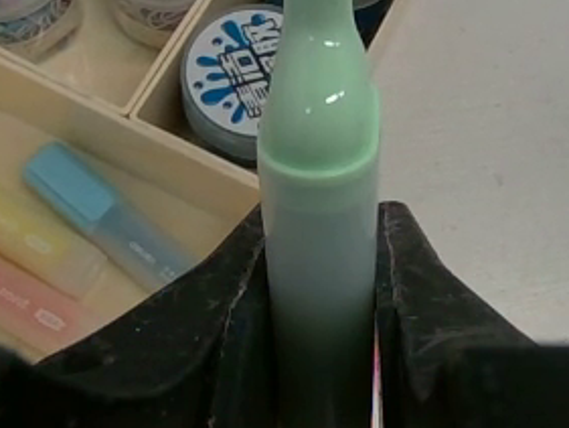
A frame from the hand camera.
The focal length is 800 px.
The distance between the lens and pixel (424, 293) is 9.8 centimeters.
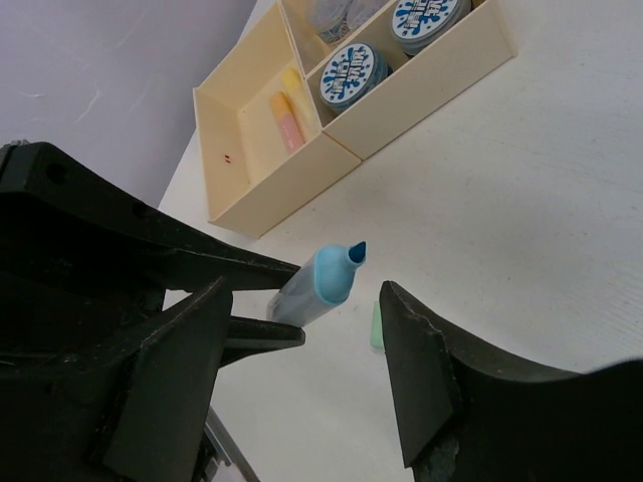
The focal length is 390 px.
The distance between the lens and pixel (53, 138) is 57.9 centimeters.
